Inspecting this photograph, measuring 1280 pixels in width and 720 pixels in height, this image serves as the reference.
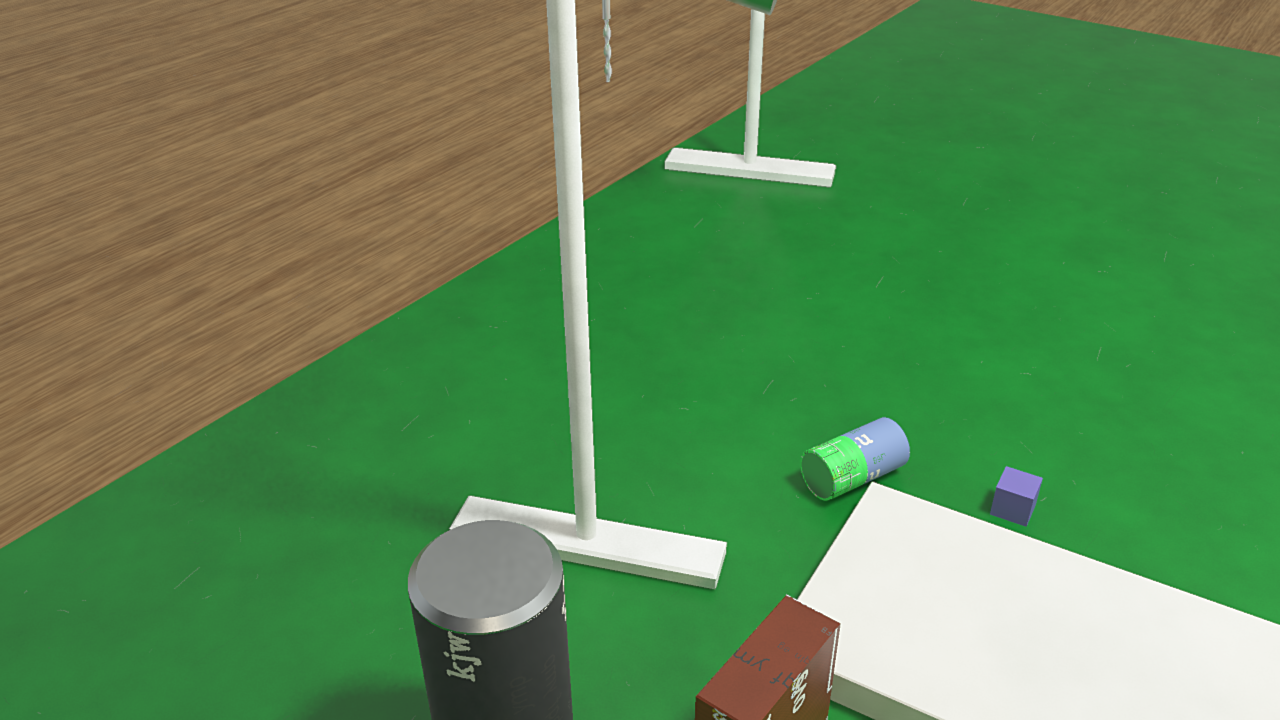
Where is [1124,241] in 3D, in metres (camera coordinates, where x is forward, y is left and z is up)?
(0.950, -0.416, 0.102)

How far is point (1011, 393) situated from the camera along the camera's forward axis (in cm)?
77.3

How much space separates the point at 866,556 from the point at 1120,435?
0.769 feet

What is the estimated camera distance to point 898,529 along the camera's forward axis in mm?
632

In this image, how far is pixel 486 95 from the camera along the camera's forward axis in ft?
9.421

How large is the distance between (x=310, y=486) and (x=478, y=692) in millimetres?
276

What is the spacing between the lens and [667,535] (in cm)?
64.3

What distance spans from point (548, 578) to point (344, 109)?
100.30 inches

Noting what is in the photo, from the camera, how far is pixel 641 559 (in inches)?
24.68

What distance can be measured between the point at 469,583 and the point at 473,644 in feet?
0.085

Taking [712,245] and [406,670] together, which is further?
[712,245]

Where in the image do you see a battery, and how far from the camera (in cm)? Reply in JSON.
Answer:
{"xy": [854, 458], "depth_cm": 67.1}

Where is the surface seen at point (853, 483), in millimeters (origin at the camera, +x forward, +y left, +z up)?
(674, -130, -75)

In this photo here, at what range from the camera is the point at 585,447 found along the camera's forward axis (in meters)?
0.601

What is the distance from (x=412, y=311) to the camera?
34.13 inches

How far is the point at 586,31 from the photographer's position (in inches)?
129.11

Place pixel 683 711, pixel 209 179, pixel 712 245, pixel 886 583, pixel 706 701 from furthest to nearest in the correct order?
1. pixel 209 179
2. pixel 712 245
3. pixel 886 583
4. pixel 683 711
5. pixel 706 701

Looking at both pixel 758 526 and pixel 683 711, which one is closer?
pixel 683 711
